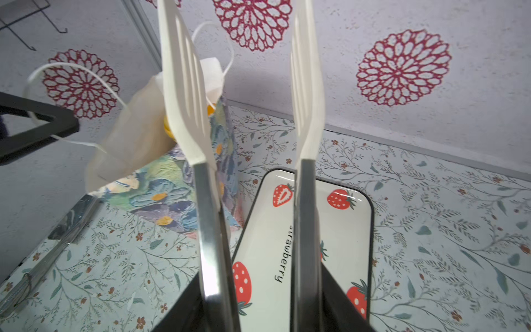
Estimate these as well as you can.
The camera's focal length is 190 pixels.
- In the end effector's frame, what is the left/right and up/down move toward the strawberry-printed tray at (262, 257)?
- 0.2 centimetres to the right, then 26.1 centimetres down.
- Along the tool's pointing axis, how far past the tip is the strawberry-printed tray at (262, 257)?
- 20.5 centimetres.
